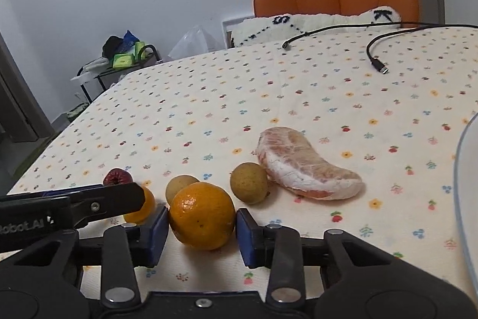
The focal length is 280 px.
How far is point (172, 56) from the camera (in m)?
1.552
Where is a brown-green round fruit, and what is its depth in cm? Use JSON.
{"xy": [249, 178], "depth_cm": 17.3}
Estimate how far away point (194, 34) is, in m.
1.498
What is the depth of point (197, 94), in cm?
34.8
